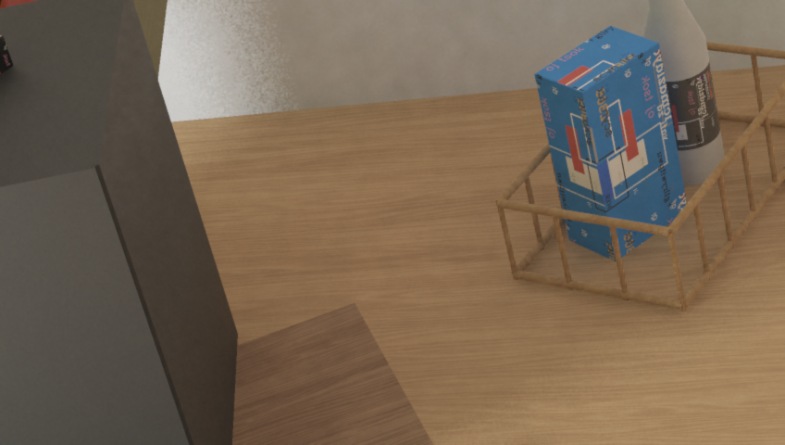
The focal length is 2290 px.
Input: Please report the distance between the lens and the point at (347, 207). Measure in cm. No need to be exact.
Output: 224 centimetres
Input: In this picture, how far from the camera is the box at (612, 137)? Measure in cm. No need to be exact.
Output: 201 centimetres
Input: i need the depth for the point at (534, 123)
Measure in cm. No need to be exact.
Output: 229 centimetres
Input: Find the depth of the point at (529, 80). Measure in cm. No need to be exact.
Output: 235 centimetres
Input: From this vantage point, how far off is the point at (728, 216)? Measure in cm. No need to be exact.
Output: 203 centimetres
